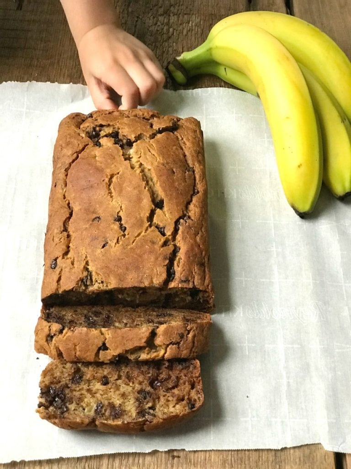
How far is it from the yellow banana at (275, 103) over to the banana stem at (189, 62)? 0.100 m
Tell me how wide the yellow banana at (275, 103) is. 0.036 m
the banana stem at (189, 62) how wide 0.021 m
